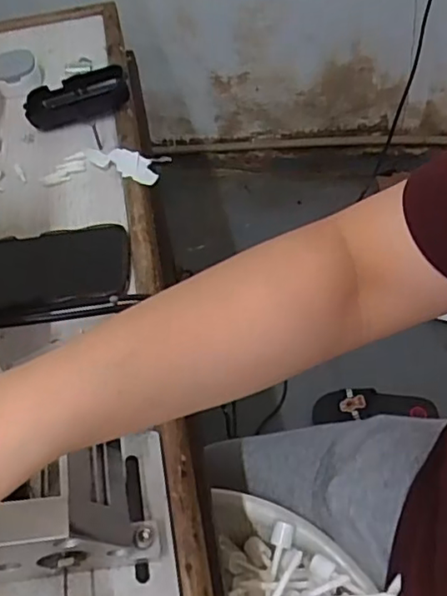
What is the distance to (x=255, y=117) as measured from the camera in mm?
1608

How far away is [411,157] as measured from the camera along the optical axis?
1601 mm

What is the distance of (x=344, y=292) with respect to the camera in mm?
301

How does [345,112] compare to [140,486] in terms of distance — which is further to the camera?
[345,112]

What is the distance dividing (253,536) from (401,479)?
15.9 cm

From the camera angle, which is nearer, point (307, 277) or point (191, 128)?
point (307, 277)

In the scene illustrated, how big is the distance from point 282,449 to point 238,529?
8.8cm

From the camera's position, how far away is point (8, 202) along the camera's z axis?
0.59 metres

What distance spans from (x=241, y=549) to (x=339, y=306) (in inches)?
15.07

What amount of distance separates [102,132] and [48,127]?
0.239ft

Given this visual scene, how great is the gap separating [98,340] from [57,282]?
0.34m

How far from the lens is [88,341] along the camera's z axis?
0.827 ft

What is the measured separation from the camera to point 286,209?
62.95 inches

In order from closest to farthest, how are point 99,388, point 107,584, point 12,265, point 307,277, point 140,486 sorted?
point 99,388 < point 307,277 < point 107,584 < point 140,486 < point 12,265

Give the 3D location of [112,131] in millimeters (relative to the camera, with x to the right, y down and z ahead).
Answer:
(-119, -178, 632)

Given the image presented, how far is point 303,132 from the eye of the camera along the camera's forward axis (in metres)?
1.59

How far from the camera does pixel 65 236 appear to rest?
0.54 metres

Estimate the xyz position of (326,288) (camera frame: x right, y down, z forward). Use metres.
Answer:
(0.051, -0.005, 0.295)

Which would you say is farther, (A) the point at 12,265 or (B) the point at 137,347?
(A) the point at 12,265

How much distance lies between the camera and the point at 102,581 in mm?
347

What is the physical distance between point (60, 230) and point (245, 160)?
4.090 ft

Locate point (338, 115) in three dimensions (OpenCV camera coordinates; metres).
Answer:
(0.298, -0.475, 1.547)

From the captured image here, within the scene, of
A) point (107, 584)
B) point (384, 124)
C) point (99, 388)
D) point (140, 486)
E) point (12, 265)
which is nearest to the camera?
point (99, 388)
